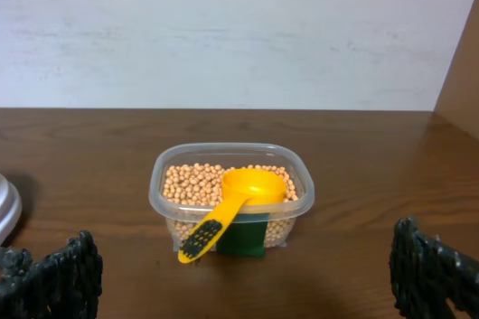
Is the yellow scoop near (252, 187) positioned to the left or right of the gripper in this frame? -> right
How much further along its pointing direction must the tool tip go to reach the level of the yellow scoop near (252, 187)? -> approx. 184 millimetres
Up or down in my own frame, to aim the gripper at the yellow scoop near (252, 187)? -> down
